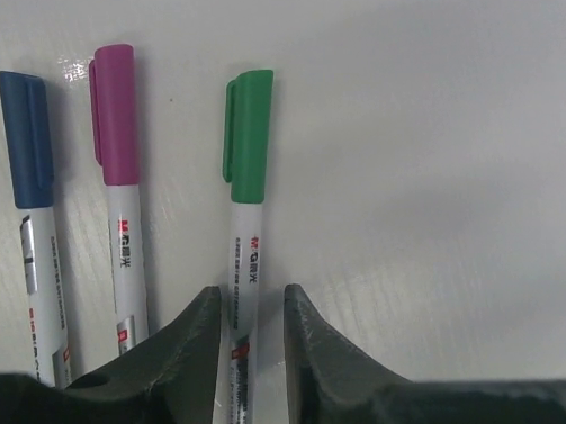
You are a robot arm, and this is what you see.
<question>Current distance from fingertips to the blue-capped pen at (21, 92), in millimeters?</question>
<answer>94 millimeters</answer>
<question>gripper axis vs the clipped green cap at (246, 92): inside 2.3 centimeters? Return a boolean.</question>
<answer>False</answer>
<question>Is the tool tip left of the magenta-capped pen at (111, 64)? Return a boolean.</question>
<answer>False</answer>
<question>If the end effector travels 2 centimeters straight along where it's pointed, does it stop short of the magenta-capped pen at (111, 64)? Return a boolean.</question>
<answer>True</answer>
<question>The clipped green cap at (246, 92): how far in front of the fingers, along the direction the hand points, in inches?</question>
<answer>1.5 inches</answer>
